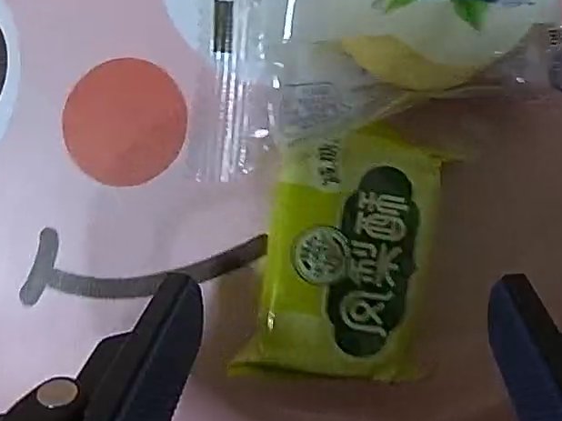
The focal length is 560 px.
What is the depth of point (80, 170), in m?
0.135
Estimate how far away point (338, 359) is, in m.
0.125
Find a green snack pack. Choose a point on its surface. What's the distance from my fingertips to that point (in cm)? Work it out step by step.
Where the fingertips would meet: at (338, 289), depth ≈ 13.1 cm
Green snack pack: at (354, 210), depth ≈ 13.1 cm
Ahead = object depth − fingertip depth = 13.1 − 13.1 = 0.0 cm
Right of the fingertips ≈ 0.4 cm
Down from the fingertips ≈ -1.9 cm
Distance = √(ahead² + right² + down²) = √(0.0² + 0.4² + (-1.9)²) = 1.9 cm
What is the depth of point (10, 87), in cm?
13.4
